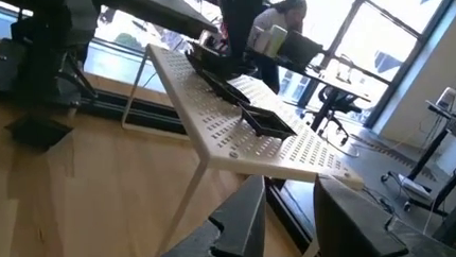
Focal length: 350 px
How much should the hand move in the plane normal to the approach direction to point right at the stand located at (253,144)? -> Left 0.018 meters, down 0.094 meters.
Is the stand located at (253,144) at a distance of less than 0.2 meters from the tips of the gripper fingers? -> No.
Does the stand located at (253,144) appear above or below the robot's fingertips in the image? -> Above.
